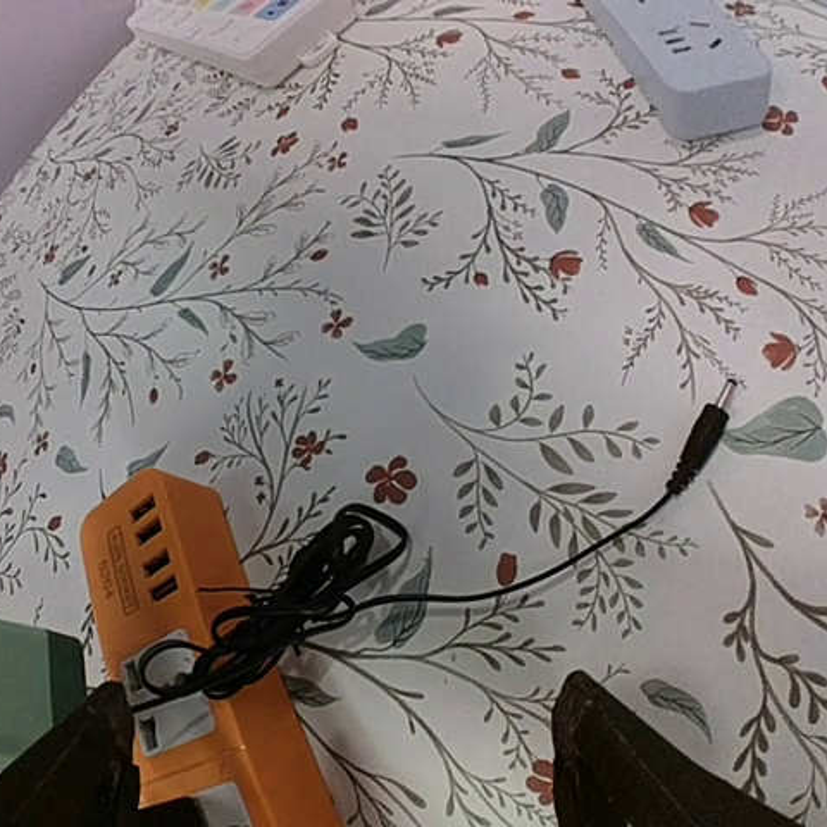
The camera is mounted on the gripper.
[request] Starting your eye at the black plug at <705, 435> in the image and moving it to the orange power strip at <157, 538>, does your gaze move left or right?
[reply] left
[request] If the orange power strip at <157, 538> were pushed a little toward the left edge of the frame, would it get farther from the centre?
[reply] yes
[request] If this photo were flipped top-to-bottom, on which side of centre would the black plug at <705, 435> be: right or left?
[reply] right
